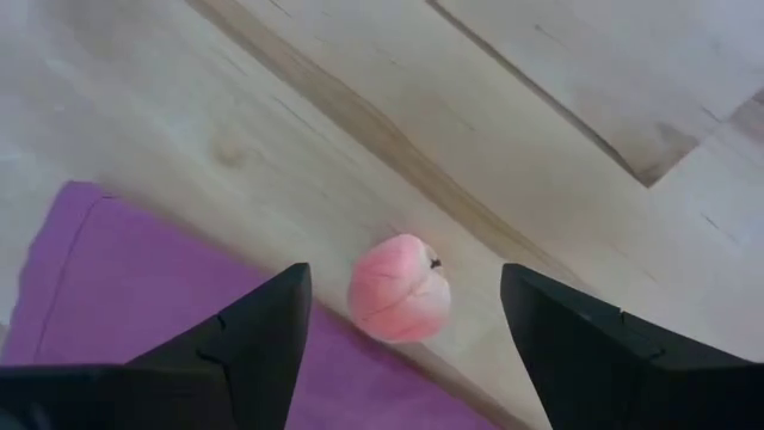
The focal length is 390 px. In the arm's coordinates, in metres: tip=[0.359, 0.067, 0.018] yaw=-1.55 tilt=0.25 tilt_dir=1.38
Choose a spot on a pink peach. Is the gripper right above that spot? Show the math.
Pink peach: at (399, 288)
Spot straight below the gripper: (425, 268)
Error right in the image ≈ -0.007 m
Error up in the image ≈ -0.005 m
Image right, in the arm's axes = (cos(yaw), sin(yaw)) = (cos(-1.55), sin(-1.55)) = (0.021, -1.000)
Image up, in the arm's axes = (-sin(yaw), cos(yaw)) = (1.000, 0.021)
Move = error right × image right + error up × image up = -0.007 × (0.021, -1.000) + (-0.005) × (1.000, 0.021) = (-0.005, 0.007) m
Goal = tip + move = (0.359, 0.067) + (-0.005, 0.007) = (0.354, 0.074) m
Length of the move = √((-0.005)² + 0.007²) = 0.009 m
Lined up (within 0.02 m)? 0.009 < 0.02, so yes
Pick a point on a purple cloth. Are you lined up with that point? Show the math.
Purple cloth: at (143, 287)
Spot straight below the gripper: (425, 268)
Error right in the image ≈ -0.109 m
Error up in the image ≈ -0.022 m
Image right, in the arm's axes = (cos(yaw), sin(yaw)) = (cos(-1.55), sin(-1.55)) = (0.021, -1.000)
Image up, in the arm's axes = (-sin(yaw), cos(yaw)) = (1.000, 0.021)
Move = error right × image right + error up × image up = -0.109 × (0.021, -1.000) + (-0.022) × (1.000, 0.021) = (-0.024, 0.109) m
Goal = tip + move = (0.359, 0.067) + (-0.024, 0.109) = (0.335, 0.176) m
Length of the move = √((-0.024)² + 0.109²) = 0.112 m
Lined up (within 0.02 m)? 0.112 ≥ 0.02, so no
